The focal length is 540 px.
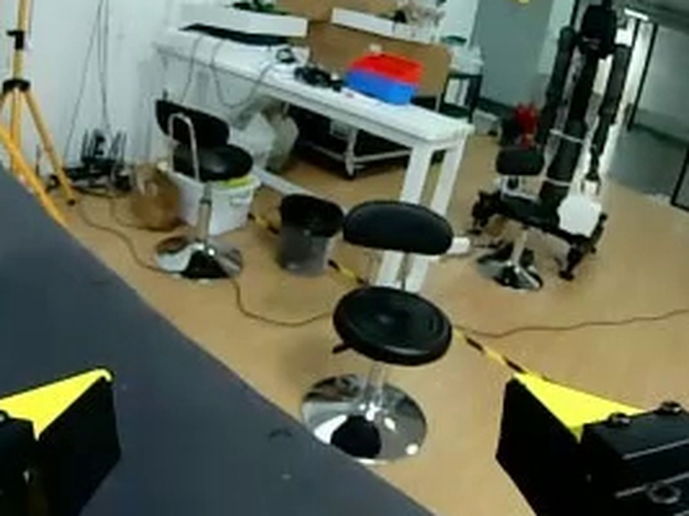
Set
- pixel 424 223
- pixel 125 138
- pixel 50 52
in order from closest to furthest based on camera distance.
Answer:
pixel 424 223
pixel 50 52
pixel 125 138

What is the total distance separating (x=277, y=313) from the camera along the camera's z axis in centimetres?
190.4

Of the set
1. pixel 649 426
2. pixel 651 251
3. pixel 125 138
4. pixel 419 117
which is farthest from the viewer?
pixel 651 251

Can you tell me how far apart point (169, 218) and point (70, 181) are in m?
0.66

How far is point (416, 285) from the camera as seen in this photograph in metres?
2.23

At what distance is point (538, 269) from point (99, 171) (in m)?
2.30

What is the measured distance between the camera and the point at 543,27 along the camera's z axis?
4.53 metres

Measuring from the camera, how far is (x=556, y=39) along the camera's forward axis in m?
4.50

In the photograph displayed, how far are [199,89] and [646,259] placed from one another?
2.84 metres

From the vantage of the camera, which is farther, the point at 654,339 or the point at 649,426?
the point at 654,339

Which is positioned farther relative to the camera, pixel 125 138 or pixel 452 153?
pixel 125 138

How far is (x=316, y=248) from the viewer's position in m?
2.14

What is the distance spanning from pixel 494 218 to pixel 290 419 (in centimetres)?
279.2

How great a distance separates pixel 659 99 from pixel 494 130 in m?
1.64

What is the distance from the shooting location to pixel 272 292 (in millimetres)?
2013

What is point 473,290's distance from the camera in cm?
236.8

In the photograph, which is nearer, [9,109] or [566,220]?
[9,109]

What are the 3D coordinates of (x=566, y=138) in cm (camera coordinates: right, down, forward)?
(116.5, -60.3, 262.5)

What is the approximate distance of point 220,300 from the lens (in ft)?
6.22

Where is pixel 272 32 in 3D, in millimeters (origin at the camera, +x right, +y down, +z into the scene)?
(-302, -951, 2144)

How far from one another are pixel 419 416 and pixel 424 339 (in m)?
0.33

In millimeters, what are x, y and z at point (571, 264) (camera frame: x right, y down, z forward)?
(1177, 51, 2652)

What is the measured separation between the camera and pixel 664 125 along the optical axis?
4.16 meters
